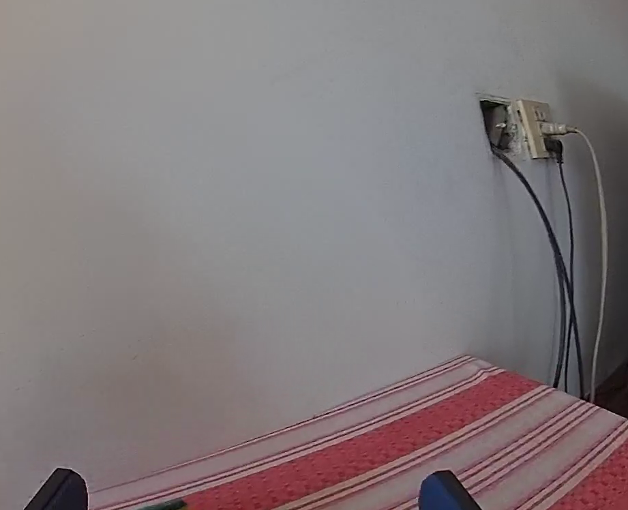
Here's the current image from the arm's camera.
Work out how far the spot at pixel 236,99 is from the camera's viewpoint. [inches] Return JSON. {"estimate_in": 14.0}
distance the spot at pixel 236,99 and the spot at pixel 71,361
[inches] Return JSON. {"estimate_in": 10.5}
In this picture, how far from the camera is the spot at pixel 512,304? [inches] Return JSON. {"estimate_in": 20.8}
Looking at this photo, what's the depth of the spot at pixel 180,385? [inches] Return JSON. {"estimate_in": 13.4}
